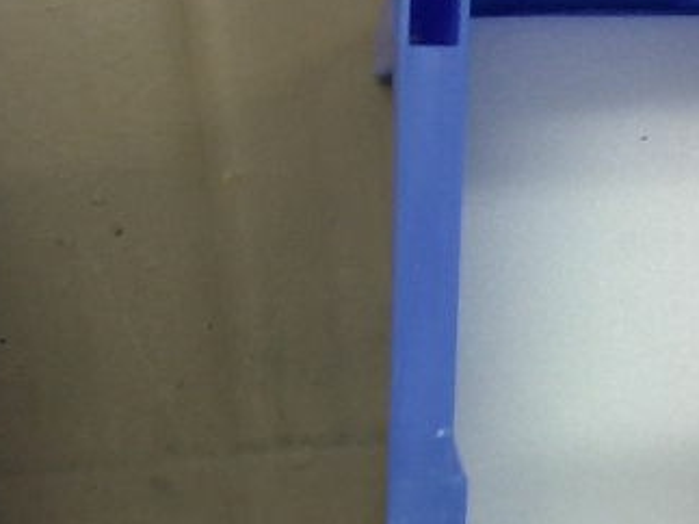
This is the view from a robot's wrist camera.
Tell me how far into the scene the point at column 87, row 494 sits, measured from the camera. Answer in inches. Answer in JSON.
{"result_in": 12.5}
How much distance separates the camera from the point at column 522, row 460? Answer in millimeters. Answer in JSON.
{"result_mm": 290}
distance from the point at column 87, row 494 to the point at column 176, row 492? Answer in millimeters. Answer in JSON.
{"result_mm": 29}
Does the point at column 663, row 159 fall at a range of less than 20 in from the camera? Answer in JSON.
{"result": true}
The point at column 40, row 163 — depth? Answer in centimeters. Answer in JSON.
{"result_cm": 30.2}
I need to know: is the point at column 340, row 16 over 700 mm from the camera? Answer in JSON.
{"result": false}
